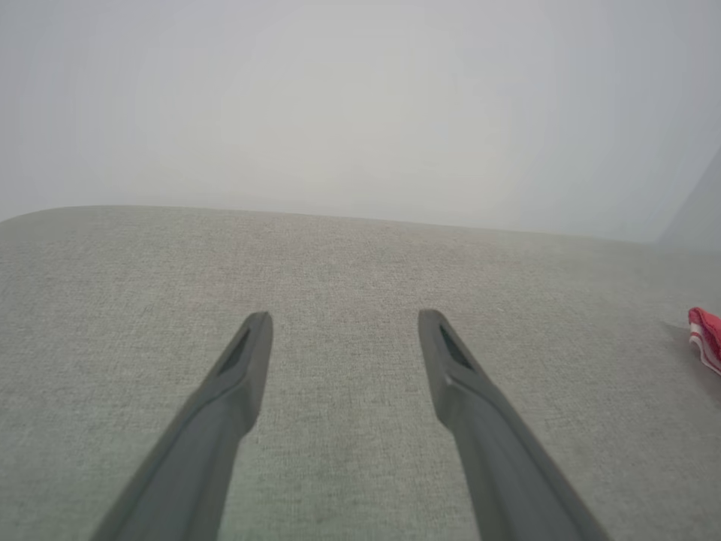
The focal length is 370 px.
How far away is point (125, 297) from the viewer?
250mm

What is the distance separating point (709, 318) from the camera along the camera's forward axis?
261mm

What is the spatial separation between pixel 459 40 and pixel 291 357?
0.446 meters

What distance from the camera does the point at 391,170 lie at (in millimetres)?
548

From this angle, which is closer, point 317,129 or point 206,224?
point 206,224

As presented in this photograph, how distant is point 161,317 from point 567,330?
0.278 meters

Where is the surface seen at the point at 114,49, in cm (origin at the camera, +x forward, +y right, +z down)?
(40.0, -28.5, -25.7)

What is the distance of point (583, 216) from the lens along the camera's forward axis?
66.4cm

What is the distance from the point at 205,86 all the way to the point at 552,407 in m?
0.487

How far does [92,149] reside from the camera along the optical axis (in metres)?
0.459

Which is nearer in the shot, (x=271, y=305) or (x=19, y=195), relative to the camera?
(x=271, y=305)

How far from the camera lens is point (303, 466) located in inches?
6.82

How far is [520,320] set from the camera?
10.48 inches

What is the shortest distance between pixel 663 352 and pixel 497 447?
27.0 centimetres

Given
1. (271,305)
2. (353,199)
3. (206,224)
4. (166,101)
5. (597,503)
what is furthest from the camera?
(353,199)

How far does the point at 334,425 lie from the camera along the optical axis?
0.191 meters

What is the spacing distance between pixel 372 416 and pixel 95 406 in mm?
143

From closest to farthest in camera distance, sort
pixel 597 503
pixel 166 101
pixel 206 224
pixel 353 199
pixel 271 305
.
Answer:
pixel 597 503
pixel 271 305
pixel 206 224
pixel 166 101
pixel 353 199

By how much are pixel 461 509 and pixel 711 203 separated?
837 millimetres

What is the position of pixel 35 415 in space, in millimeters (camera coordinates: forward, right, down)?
(174, -161, 72)

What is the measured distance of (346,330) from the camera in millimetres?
244

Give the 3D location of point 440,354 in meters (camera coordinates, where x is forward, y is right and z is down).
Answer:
(0.083, 0.018, 0.019)

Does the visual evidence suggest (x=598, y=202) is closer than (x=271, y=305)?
No
